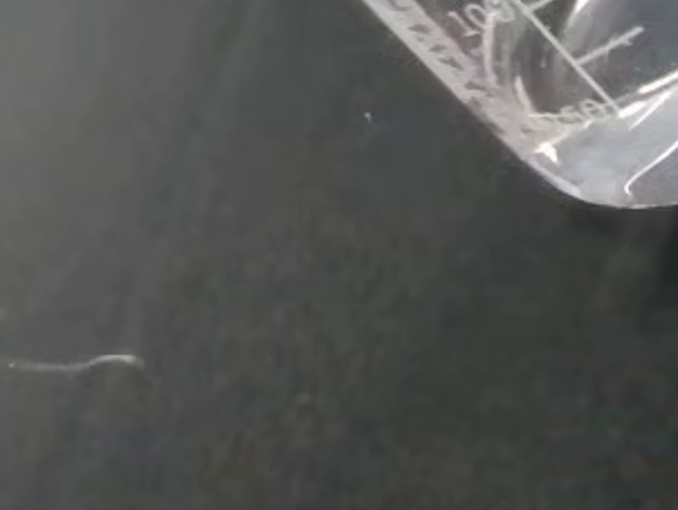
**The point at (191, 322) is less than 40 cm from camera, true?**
Yes

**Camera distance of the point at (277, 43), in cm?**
The depth is 29.6 cm.

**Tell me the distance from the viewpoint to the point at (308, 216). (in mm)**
Close to 239 mm.

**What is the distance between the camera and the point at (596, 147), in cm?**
Roughly 16.3 cm from the viewpoint.

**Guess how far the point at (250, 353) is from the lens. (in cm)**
22.5 cm from the camera.

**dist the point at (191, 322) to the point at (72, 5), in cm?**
Estimated: 21.9 cm.

